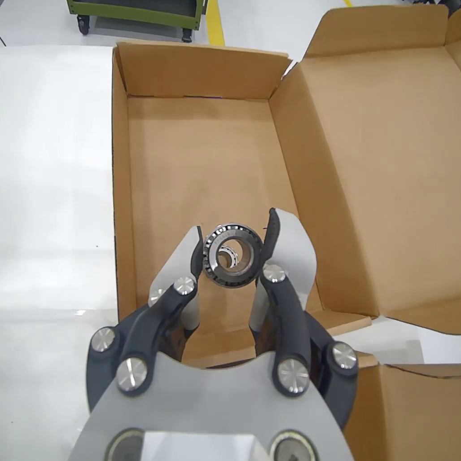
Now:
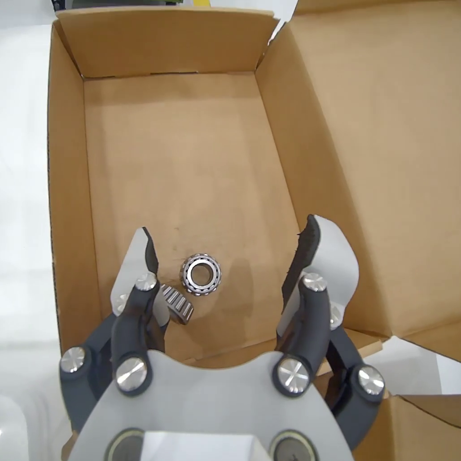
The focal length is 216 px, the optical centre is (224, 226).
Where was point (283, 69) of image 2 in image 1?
[294, 100]
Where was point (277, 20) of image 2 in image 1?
[290, 61]
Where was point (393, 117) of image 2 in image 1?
[382, 142]
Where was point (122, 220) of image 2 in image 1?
[156, 214]
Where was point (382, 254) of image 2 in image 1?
[371, 248]
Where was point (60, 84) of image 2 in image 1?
[116, 99]
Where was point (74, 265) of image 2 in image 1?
[123, 244]
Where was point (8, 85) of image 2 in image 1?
[60, 94]
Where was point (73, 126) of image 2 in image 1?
[122, 134]
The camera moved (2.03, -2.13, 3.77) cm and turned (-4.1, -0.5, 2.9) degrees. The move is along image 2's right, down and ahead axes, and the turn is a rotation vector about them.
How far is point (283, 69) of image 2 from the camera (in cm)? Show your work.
Same point in image 1: (294, 100)
Lens distortion: too large to triangulate
Depth by eye ≈ 21.2 cm
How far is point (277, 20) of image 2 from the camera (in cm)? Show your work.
Same point in image 1: (290, 61)
Lens distortion: too large to triangulate
Depth by eye ≈ 20.1 cm
